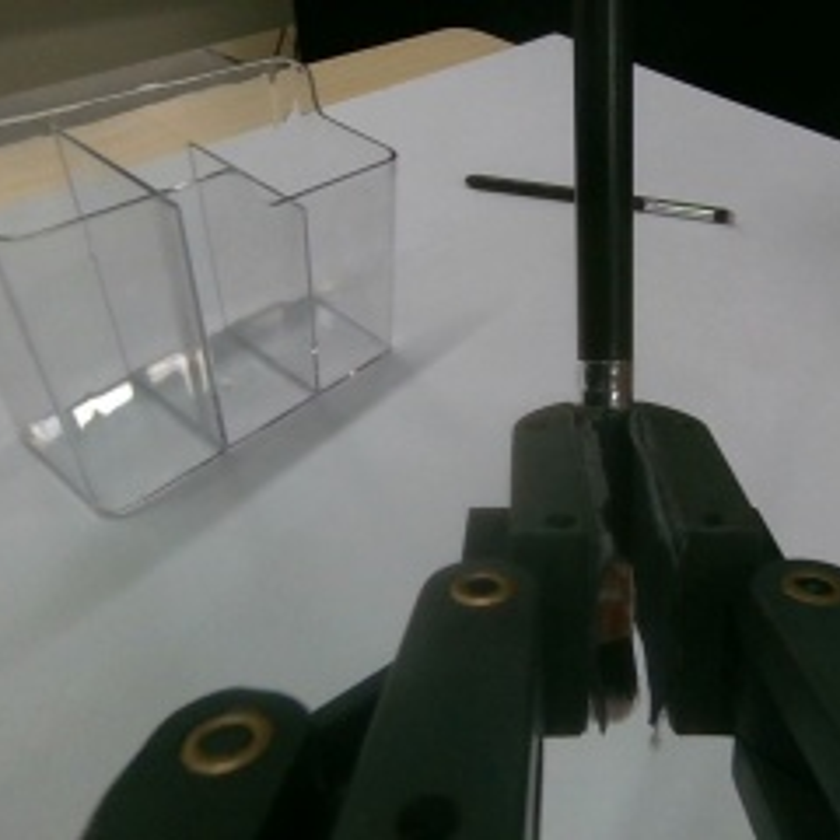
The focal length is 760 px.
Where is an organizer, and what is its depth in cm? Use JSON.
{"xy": [152, 218], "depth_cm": 19.2}
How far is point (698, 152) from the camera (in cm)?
50.0
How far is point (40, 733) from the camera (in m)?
0.190
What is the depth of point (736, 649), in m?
0.077
